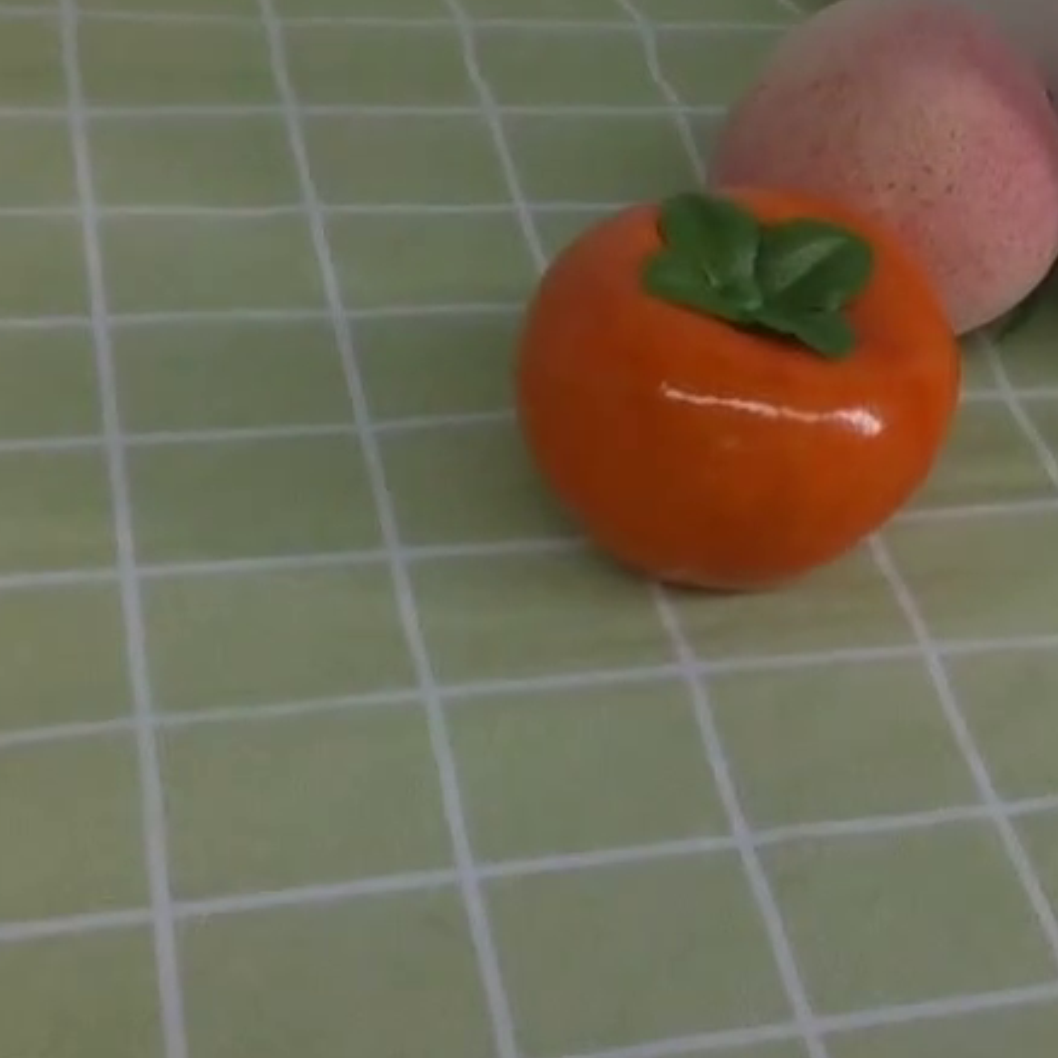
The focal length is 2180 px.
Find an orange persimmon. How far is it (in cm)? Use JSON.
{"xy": [735, 344], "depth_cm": 37.0}
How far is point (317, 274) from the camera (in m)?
0.45
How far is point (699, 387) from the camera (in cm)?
36.4
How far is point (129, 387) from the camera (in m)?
0.41
